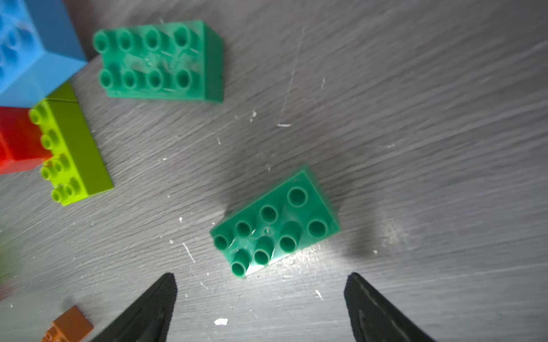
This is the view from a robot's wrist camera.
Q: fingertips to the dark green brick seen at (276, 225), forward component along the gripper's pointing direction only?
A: The dark green brick seen at (276, 225) is 1.3 centimeters ahead.
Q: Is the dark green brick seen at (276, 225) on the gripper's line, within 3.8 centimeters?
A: Yep
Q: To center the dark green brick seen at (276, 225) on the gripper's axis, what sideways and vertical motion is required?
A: The in-plane displacement from the gripper axis to the dark green brick seen at (276, 225) amounts to 0.5 centimeters to the right and 2.3 centimeters up.
